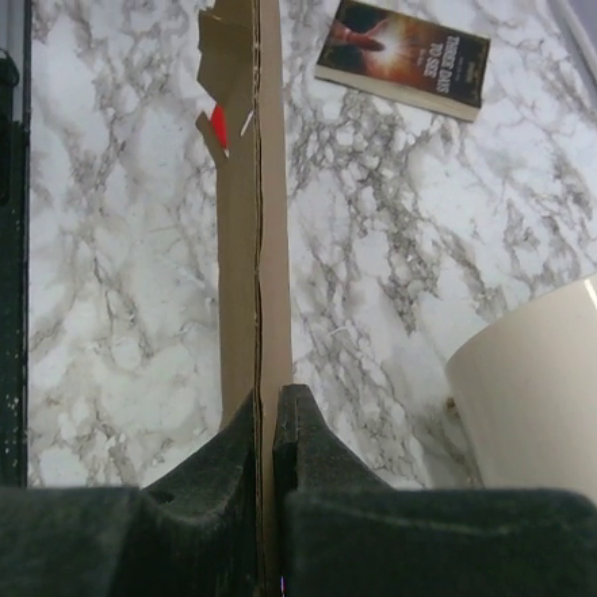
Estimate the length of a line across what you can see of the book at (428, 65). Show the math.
Physical span ≈ 20.4 cm
Edges: (328, 36), (482, 81)
Apparent span = √((482 - 328)² + (81 - 36)²) = 160 px
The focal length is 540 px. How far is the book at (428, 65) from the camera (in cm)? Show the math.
Depth = focal length × physical span / apparent span = 540 × 20.4 / 160 = 68.8 cm
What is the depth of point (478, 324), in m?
0.56
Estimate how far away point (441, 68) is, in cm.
67.6
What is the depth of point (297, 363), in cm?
53.0
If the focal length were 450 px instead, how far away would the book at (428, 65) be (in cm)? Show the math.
Depth = focal length × physical span / apparent span = 450 × 20.4 / 160 = 57.4 cm
